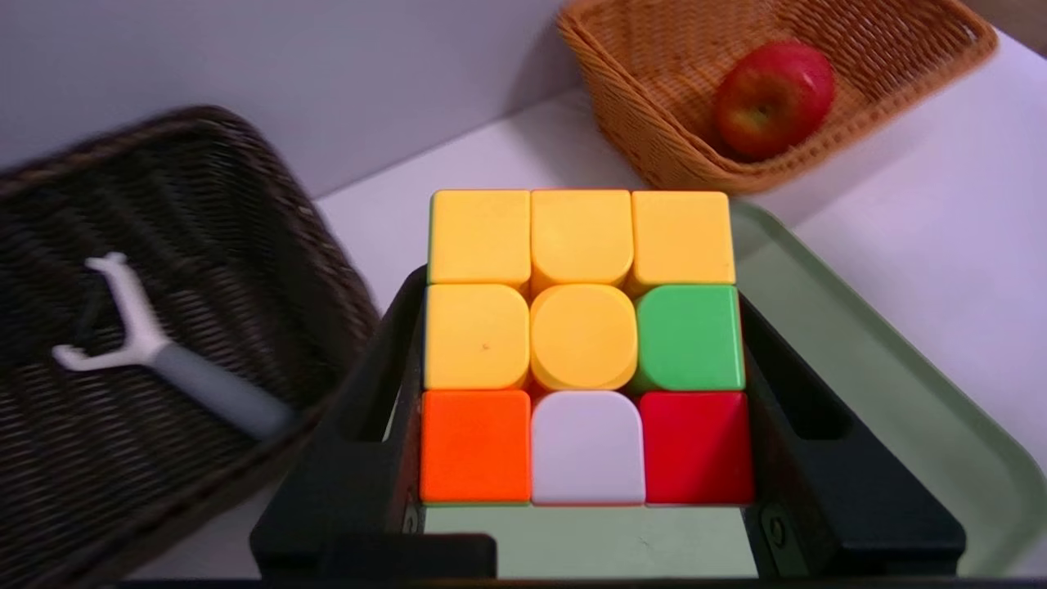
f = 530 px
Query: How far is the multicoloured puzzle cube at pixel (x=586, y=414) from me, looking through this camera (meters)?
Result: 0.091 m
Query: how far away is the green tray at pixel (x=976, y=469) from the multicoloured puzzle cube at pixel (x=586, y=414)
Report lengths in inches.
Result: 14.1 in
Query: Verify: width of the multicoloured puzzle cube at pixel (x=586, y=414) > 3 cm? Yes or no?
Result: Yes
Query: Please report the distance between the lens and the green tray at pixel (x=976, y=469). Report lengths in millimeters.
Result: 318 mm
